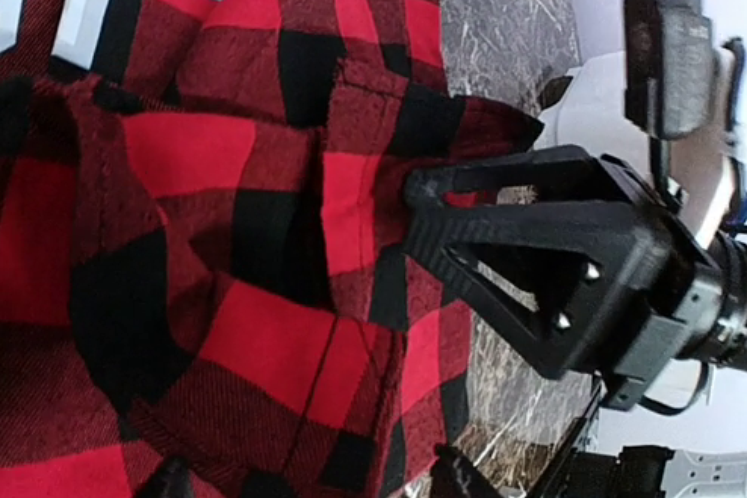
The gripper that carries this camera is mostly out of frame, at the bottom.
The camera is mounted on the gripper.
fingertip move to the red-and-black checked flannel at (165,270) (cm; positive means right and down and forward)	(-3, -2, 4)
